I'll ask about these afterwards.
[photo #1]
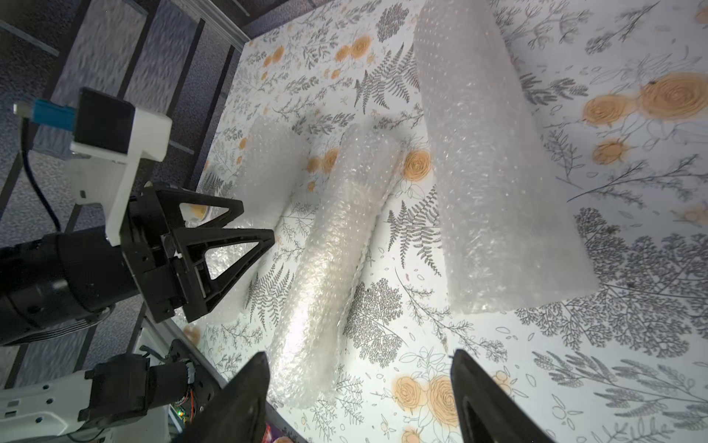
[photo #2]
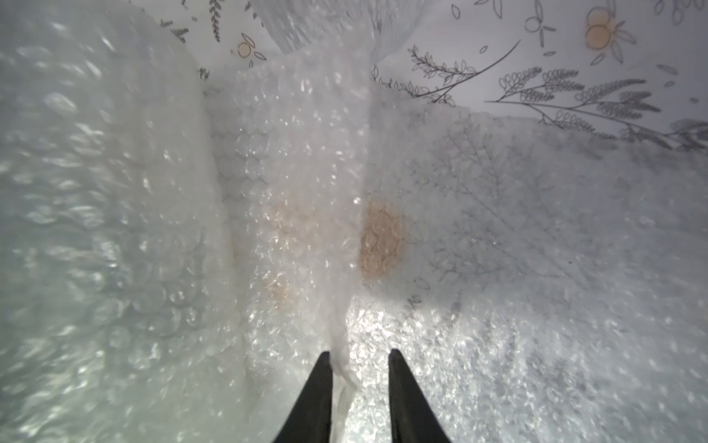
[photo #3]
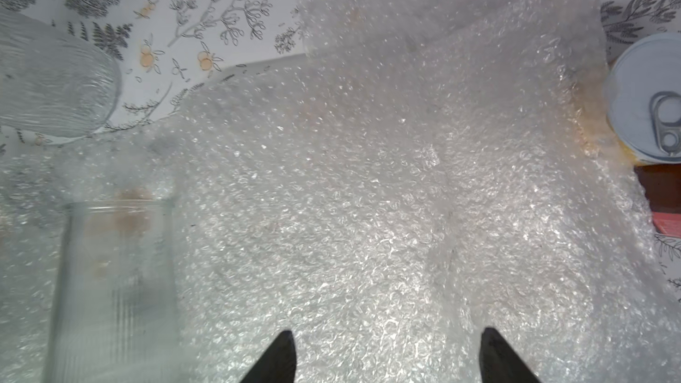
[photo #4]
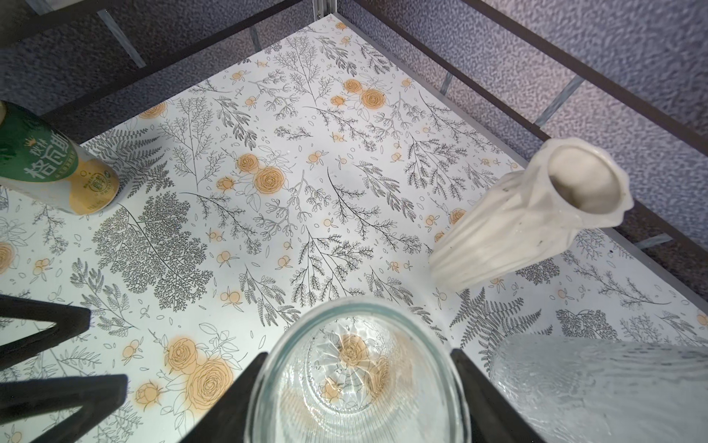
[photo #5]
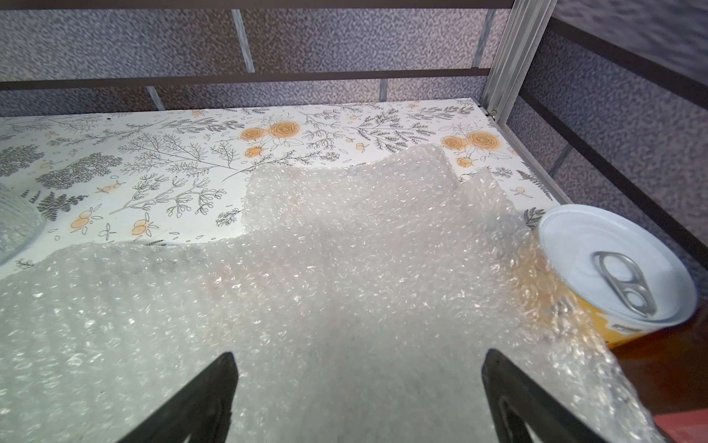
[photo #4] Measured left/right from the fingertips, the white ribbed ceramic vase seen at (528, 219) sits 103 mm right.
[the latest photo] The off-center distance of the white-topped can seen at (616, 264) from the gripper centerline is 145 mm right.
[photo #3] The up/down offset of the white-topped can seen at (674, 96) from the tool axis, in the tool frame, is 41 mm up.
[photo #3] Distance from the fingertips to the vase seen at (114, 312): 298 mm.
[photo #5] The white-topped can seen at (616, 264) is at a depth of 140 mm.
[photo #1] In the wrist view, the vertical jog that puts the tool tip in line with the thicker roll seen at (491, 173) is 38 mm up.
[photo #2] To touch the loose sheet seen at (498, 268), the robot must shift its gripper 70 mm right, 14 mm up and 39 mm forward.
